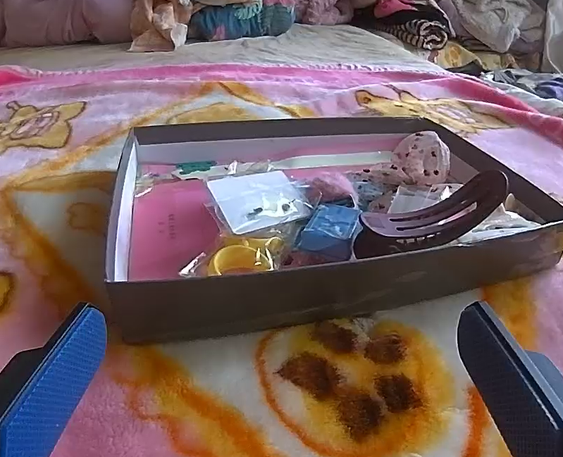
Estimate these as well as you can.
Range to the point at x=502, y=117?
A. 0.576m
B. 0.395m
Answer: A.
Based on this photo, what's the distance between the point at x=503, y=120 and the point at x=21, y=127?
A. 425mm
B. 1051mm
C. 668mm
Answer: C.
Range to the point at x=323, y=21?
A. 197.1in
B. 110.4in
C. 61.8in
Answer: C.
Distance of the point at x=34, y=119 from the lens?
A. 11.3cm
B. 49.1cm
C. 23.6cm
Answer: B.
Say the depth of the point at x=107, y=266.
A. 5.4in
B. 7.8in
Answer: B.
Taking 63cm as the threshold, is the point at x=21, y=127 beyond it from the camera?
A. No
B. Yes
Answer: A.
